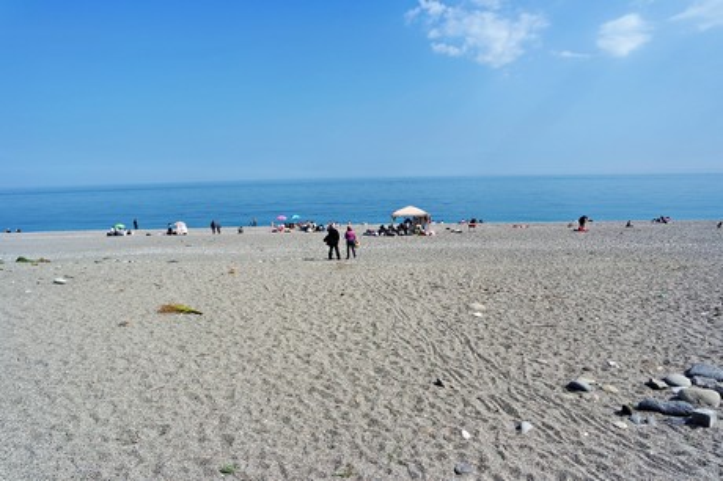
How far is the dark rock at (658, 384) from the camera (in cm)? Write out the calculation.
Opposite edges: (646, 381), (667, 387)
Actual size ≈ 34.2 cm
Size in pixels = √((667 - 646)² + (387 - 381)²) = 22 px
Focal length ≈ 480 px
Distance from the camera = focal length × actual size / size in pixels = 480 × 34.2 / 22 = 746.2 cm
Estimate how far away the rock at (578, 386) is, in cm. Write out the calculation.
Opposite edges: (565, 385), (592, 386)
Actual size ≈ 41.0 cm
Size in pixels = √((592 - 565)² + (386 - 385)²) = 27 px
Distance from the camera = focal length × actual size / size in pixels = 480 × 41.0 / 27 = 728.9 cm
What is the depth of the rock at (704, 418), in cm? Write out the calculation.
Opposite edges: (688, 418), (717, 418)
Actual size ≈ 37.6 cm
Size in pixels = 717 - 688 = 29 px
Distance from the camera = focal length × actual size / size in pixels = 480 × 37.6 / 29 = 622.3 cm
